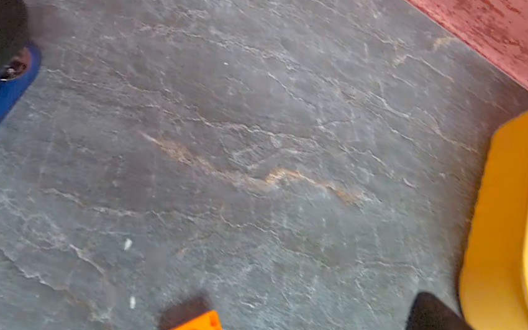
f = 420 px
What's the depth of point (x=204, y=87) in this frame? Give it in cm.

That's 31.3 centimeters.

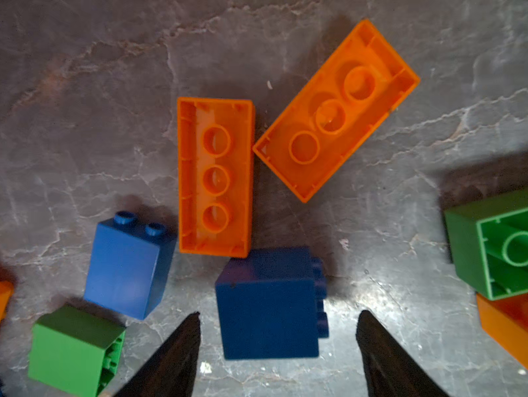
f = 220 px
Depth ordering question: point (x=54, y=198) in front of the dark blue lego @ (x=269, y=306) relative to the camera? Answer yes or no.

no

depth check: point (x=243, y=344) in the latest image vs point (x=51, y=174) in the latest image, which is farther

Point (x=51, y=174) in the latest image sits farther back.

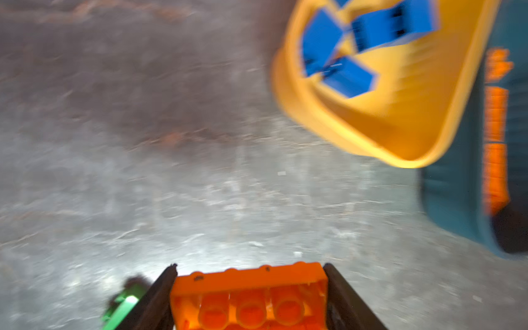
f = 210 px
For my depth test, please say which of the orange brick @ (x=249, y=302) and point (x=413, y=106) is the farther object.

I think point (x=413, y=106).

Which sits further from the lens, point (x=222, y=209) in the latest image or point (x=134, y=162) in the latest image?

Point (x=222, y=209) in the latest image is deeper.

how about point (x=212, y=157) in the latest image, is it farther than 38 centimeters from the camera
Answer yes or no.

no

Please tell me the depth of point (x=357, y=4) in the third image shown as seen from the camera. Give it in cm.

I'd estimate 23.1 centimeters.

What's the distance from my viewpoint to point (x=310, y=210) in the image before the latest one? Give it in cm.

11.0 centimeters or so.

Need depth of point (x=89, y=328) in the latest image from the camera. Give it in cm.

It's roughly 16.0 centimeters from the lens.

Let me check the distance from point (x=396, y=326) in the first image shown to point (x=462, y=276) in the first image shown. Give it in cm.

Estimated: 7.0 centimeters.

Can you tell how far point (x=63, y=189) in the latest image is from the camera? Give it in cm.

Roughly 15.0 centimeters from the viewpoint.

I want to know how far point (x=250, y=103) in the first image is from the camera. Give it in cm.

Roughly 32.9 centimeters.

